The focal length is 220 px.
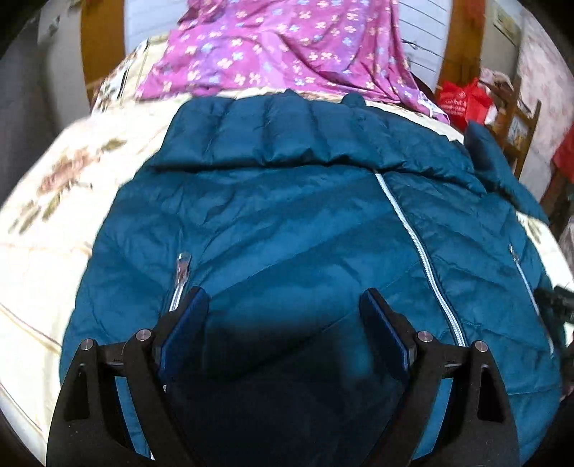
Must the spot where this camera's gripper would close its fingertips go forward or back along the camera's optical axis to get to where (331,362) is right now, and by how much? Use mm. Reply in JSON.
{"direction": "back", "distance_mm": 32}

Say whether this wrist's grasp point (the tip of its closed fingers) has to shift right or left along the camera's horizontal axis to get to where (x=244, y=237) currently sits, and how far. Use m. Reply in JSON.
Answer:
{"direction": "left", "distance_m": 0.027}

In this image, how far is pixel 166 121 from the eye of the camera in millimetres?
370

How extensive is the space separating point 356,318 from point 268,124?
23.4 cm

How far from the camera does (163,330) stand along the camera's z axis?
0.231 ft

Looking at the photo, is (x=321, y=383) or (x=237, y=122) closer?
(x=321, y=383)

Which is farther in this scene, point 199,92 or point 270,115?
point 199,92

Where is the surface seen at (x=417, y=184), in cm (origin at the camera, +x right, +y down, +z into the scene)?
(15.2, -5.8, 21.5)

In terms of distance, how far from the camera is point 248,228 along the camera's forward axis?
0.157 metres

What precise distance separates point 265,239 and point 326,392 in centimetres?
10.3

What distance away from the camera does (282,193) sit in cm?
18.6

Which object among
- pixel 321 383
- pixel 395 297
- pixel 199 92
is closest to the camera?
pixel 321 383

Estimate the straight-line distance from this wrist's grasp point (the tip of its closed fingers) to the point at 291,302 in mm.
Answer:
13

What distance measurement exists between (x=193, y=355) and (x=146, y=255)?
0.260 ft

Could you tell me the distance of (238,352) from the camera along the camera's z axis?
10.0 cm

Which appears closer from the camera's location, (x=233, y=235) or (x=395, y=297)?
(x=395, y=297)

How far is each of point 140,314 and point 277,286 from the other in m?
0.086

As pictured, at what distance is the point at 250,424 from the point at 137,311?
0.090 metres

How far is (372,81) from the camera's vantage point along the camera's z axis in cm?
77.0

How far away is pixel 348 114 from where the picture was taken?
27.4 cm

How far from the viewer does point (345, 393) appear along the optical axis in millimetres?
87

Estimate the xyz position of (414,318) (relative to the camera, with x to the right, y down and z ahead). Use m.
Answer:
(0.081, 0.052, 0.114)

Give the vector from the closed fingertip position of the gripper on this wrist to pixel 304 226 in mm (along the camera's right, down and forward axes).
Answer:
(15, -41, 29)

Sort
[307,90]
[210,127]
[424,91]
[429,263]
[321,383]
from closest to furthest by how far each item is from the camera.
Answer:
[321,383]
[429,263]
[210,127]
[307,90]
[424,91]

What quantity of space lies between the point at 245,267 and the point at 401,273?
107 millimetres

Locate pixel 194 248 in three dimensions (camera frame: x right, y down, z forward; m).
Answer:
(-0.061, 0.009, 0.144)

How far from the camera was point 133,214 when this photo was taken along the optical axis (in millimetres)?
155
